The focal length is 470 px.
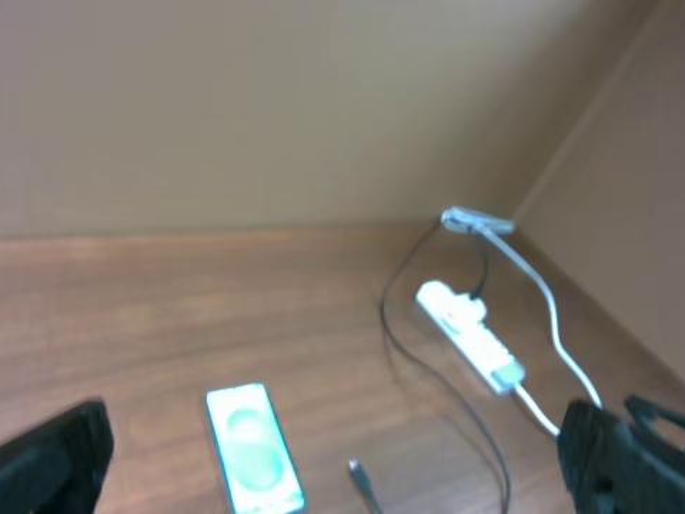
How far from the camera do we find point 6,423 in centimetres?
41.9

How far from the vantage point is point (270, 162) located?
2.291 ft

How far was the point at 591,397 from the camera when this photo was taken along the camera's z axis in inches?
28.31

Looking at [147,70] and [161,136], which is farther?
[161,136]

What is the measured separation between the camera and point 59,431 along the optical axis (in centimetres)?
7.6

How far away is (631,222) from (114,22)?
924 millimetres

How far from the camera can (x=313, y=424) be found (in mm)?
525

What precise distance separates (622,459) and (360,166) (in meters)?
0.738

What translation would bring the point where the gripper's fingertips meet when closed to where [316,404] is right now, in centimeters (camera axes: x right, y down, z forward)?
(-3.0, 14.1, 45.1)

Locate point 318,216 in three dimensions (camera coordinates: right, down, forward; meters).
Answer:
(-0.042, -0.072, 0.826)

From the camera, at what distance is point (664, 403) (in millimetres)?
772

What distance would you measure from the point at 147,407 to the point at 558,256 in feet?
2.942

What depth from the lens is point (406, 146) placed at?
807mm

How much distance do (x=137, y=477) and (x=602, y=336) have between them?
0.812 metres

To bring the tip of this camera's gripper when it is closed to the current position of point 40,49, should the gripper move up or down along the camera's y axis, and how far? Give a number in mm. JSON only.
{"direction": "up", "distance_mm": 247}

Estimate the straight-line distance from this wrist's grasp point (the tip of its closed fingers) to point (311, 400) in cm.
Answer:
47.3

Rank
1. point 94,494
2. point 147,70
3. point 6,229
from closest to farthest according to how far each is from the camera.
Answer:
1. point 94,494
2. point 147,70
3. point 6,229

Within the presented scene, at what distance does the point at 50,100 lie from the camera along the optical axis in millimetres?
505

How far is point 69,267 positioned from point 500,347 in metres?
0.609

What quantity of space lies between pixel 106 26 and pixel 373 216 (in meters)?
0.541

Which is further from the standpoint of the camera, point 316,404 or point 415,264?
point 415,264

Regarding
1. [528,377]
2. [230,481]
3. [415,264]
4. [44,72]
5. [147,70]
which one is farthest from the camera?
[415,264]

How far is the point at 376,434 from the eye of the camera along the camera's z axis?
542 millimetres

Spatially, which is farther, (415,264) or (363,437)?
(415,264)

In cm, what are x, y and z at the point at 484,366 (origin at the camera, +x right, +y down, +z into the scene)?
(20.8, 16.0, 67.9)

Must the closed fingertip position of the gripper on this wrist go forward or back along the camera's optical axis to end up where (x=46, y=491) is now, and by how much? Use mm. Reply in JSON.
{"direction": "back", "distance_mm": 22}

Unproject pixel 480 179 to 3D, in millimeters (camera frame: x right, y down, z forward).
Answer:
(287, -162, 967)
